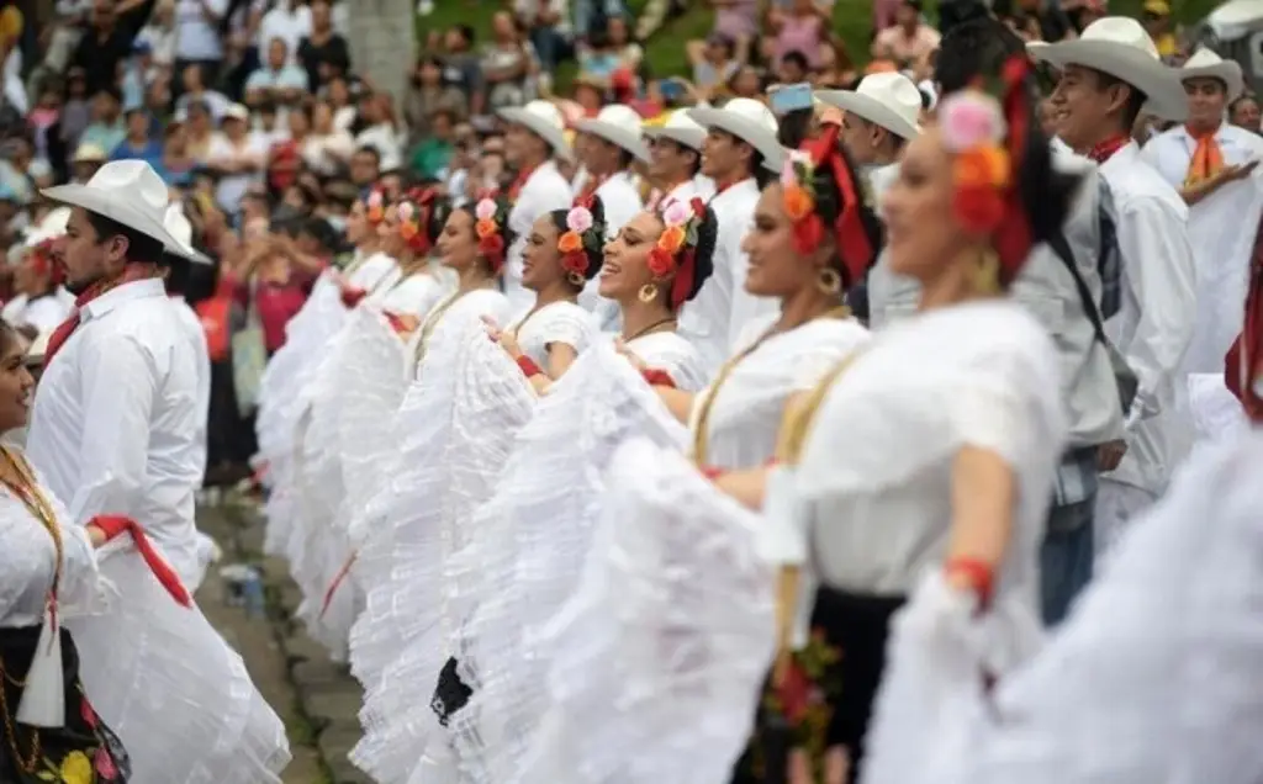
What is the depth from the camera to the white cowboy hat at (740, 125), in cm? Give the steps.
Edges: (693, 108), (781, 168)
Real size parallel to the image plane ≈ 42.1 cm
Apparent size = √((781 − 693)² + (168 − 108)²) = 107 px
Focal length ≈ 2610 px
Distance = focal length × real size ÷ apparent size = 2610 × 42.1 ÷ 107 = 1026.9 cm
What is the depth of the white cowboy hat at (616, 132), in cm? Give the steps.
Edges: (574, 123), (649, 160)
Real size parallel to the image plane ≈ 40.8 cm
Apparent size = √((649 − 574)² + (160 − 123)²) = 84 px
Distance = focal length × real size ÷ apparent size = 2610 × 40.8 ÷ 84 = 1267.7 cm
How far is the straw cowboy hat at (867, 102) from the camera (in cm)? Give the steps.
Edges: (815, 90), (916, 136)
Real size parallel to the image plane ≈ 35.9 cm
Apparent size = √((916 − 815)² + (136 − 90)²) = 111 px
Distance = focal length × real size ÷ apparent size = 2610 × 35.9 ÷ 111 = 844.1 cm
